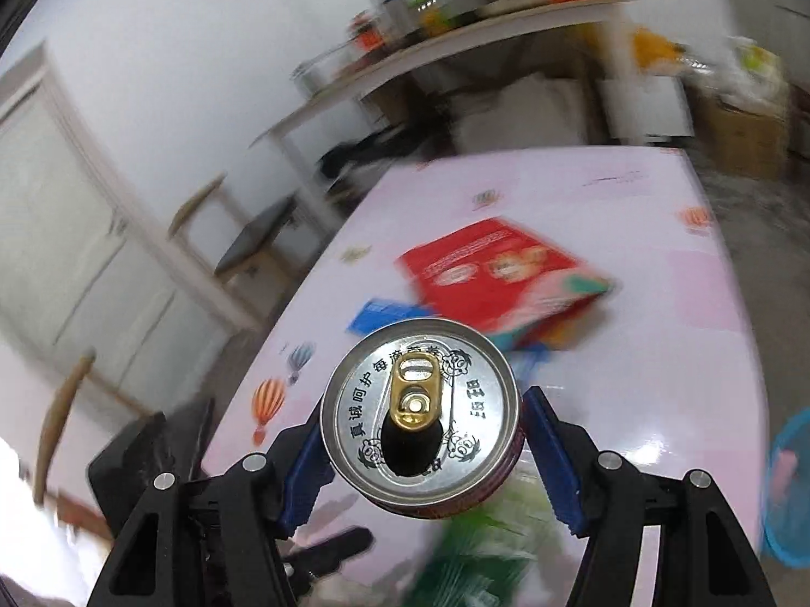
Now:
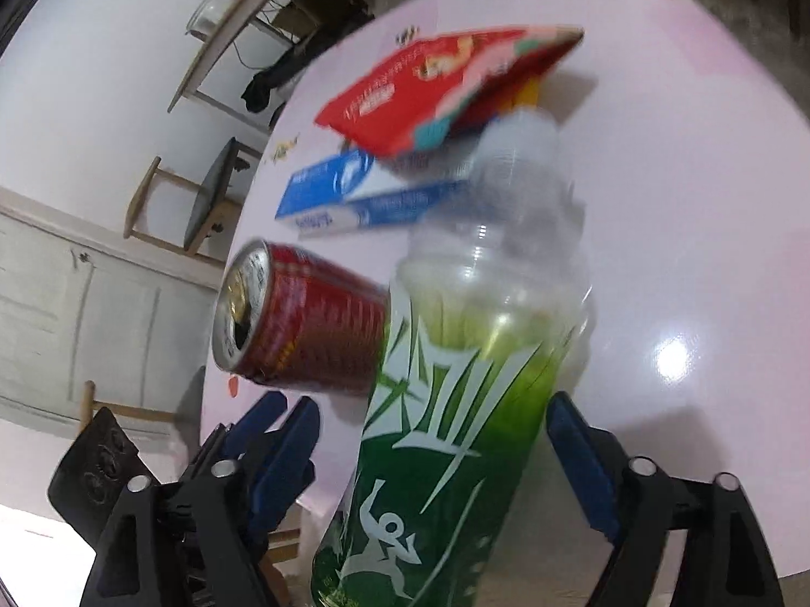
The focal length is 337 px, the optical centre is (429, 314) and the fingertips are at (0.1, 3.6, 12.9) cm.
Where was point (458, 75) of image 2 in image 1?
[521, 289]
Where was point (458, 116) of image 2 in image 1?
[520, 338]
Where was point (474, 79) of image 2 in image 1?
[536, 312]
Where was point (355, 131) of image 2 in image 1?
[433, 295]
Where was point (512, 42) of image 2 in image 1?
[568, 274]
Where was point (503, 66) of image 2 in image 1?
[558, 306]
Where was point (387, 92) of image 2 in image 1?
[464, 270]
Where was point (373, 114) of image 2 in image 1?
[450, 287]
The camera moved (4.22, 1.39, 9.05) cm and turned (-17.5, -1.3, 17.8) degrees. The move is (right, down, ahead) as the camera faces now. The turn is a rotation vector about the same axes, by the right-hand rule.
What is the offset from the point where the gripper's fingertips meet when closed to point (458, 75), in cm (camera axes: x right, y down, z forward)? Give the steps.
Match in image 1: (521, 289)
Lens distortion: too large to triangulate
Estimated depth ≈ 15.4 cm
Right of the camera ≈ 1.7 cm
Down from the camera ≈ -13.4 cm
Offset = (right, down, depth) − fingertips = (1.7, -13.4, 15.4) − (0.1, 3.6, 12.9) = (1.6, -17.0, 2.5) cm
If I closed now, would that point be between the fingertips? no
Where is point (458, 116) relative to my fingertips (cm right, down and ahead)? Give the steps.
Match in image 1: (520, 338)
Lens distortion: too large to triangulate
Estimated depth ≈ 13.3 cm
Right of the camera ≈ 1.3 cm
Down from the camera ≈ -9.0 cm
Offset = (right, down, depth) − fingertips = (1.3, -9.0, 13.3) − (0.1, 3.6, 12.9) = (1.2, -12.6, 0.4) cm
If I closed now, would that point be between the fingertips? no
